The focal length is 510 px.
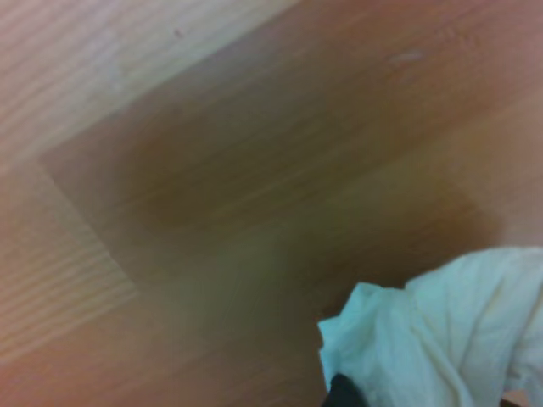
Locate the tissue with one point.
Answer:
[440,340]

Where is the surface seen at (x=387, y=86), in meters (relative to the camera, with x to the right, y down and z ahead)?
(0.026, -0.028, 0.120)

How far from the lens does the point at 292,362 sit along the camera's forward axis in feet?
0.488

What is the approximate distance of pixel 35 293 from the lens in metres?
0.137

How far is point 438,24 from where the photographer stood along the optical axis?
4.49 inches

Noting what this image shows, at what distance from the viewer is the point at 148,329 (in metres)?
0.143

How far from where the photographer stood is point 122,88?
0.116 metres

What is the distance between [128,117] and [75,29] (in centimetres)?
2.2

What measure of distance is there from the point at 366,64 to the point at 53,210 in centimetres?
8.5

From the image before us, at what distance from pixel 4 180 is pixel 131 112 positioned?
0.037 meters

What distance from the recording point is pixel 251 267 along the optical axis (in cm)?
13.7

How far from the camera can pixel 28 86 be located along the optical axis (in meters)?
0.117

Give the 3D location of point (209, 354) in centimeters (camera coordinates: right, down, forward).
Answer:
(-2.0, 4.3, 14.7)

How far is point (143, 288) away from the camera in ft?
0.451

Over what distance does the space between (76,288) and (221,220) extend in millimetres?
43
